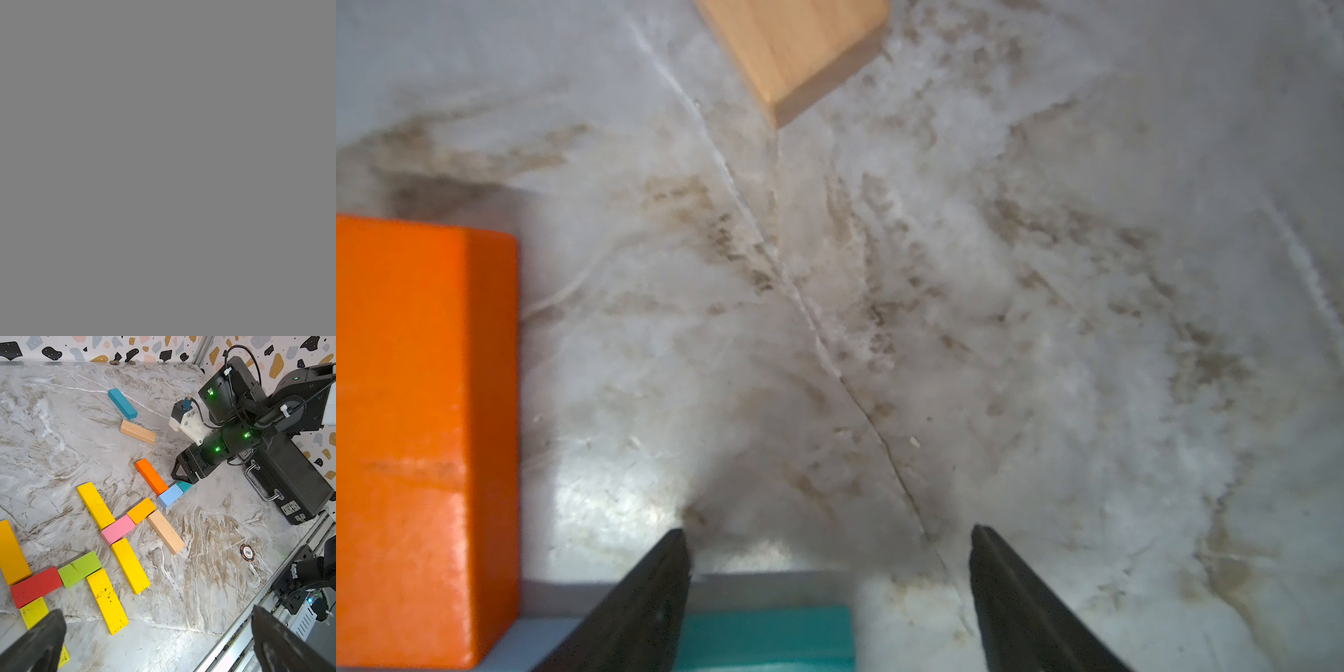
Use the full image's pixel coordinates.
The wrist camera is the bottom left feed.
The breadth of the red block at (35, 587) is about 3.0 centimeters.
The range from the camera to the red block at (35, 587) is 26.8 centimeters.
